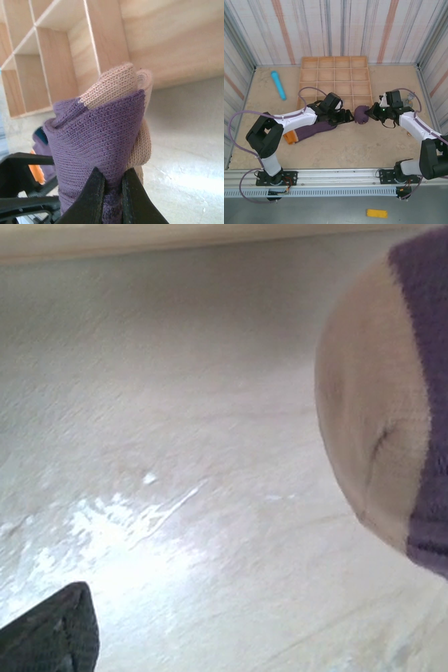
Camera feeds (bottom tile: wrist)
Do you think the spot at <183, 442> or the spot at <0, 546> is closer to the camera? spot at <0, 546>
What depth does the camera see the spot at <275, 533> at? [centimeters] 19.4
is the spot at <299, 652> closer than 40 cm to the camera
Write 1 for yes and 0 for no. 1
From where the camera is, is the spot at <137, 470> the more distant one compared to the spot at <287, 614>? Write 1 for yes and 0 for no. 0
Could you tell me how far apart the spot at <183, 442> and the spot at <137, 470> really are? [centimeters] 1.7
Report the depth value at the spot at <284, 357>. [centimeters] 18.2
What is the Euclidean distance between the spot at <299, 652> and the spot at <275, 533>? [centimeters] 5.5
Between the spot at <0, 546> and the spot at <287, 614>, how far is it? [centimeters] 10.8
